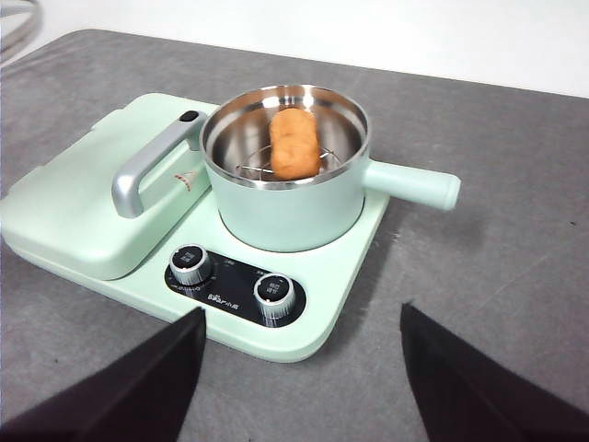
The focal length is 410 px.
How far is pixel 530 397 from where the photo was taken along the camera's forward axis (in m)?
0.074

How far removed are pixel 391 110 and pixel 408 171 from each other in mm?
317

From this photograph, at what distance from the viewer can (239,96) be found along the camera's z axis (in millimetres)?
421

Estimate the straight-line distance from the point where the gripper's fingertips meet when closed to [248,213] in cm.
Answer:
24.8

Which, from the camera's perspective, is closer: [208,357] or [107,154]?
[208,357]

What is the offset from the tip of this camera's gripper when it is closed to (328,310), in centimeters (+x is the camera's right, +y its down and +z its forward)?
(2.1, 4.6, 22.2)

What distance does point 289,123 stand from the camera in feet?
1.273

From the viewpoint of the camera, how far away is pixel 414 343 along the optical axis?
0.350 ft

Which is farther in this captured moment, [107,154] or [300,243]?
[107,154]

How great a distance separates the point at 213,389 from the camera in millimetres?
361

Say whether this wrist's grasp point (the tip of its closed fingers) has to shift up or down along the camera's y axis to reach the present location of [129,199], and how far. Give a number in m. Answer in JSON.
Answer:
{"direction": "up", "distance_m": 0.048}

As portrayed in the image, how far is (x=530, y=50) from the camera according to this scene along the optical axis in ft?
2.076

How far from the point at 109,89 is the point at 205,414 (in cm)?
61.7

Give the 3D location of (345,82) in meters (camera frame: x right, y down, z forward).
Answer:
(0.075, -0.236, 0.716)

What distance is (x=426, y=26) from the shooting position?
66.9 centimetres

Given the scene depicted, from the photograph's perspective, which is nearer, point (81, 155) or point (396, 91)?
point (81, 155)

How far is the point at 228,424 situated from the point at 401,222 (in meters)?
0.280

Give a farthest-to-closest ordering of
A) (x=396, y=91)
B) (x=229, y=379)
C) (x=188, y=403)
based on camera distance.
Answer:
(x=396, y=91) > (x=229, y=379) > (x=188, y=403)

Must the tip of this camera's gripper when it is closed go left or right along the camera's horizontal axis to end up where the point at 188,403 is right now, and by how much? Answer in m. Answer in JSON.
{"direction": "left", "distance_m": 0.031}

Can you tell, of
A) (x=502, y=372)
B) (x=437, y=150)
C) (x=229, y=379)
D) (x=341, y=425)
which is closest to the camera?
(x=502, y=372)

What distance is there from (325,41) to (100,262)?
0.575m

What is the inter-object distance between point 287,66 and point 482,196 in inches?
17.41

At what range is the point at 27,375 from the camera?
1.243ft

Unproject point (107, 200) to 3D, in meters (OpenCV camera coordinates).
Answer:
(-0.188, -0.019, 0.402)

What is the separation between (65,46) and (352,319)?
0.865 m

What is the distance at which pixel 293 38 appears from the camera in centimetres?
77.5

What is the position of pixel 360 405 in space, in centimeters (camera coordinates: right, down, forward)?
(4.8, 15.4, 34.4)
